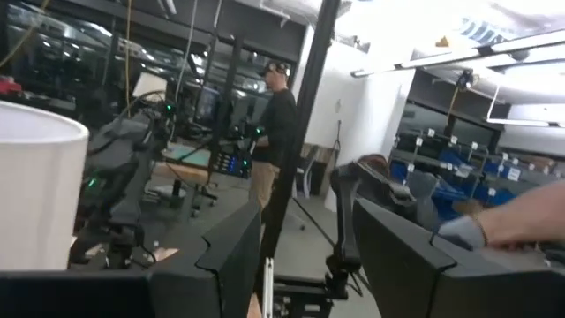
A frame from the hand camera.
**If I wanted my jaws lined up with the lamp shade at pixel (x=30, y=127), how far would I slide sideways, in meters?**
0.264 m to the left

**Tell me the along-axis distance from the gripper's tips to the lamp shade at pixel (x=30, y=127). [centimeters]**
About 18.0 cm

